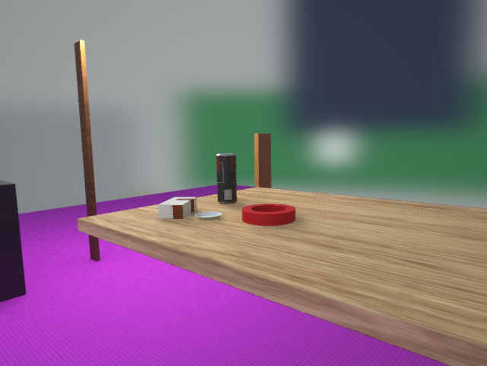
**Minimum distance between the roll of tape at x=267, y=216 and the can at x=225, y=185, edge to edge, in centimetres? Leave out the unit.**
15.4

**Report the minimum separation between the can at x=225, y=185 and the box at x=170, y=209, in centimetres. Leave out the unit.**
9.1

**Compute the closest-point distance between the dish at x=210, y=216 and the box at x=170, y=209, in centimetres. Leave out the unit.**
2.5

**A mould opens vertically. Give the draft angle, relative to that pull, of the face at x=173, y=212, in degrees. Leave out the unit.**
0

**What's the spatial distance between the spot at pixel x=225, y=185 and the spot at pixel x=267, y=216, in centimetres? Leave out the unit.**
26.5

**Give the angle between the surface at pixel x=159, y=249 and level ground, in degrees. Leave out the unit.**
89

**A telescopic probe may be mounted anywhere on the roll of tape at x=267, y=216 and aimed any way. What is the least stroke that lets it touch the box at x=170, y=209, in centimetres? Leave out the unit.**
13.0

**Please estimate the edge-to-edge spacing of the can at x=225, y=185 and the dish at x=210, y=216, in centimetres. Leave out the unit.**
14.0

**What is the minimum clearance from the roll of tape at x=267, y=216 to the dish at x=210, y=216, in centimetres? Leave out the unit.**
4.6

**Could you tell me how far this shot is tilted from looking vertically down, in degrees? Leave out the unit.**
83

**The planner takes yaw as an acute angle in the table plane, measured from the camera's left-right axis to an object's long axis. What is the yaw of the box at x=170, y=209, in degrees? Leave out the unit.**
81

